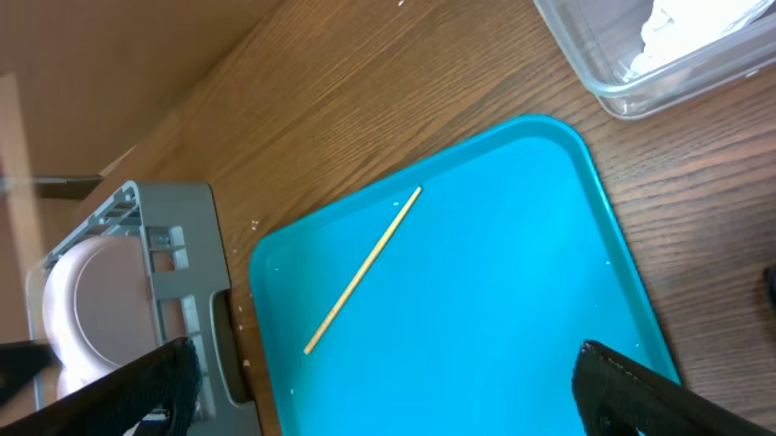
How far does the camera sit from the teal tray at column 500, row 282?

~33.9 cm.

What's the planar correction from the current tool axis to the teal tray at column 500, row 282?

Right by 9.8 cm and down by 12.2 cm.

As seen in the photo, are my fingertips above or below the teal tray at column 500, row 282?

Below.

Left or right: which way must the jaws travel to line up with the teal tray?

Right.

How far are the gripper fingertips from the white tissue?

~28.5 cm.

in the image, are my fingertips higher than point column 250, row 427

Yes.

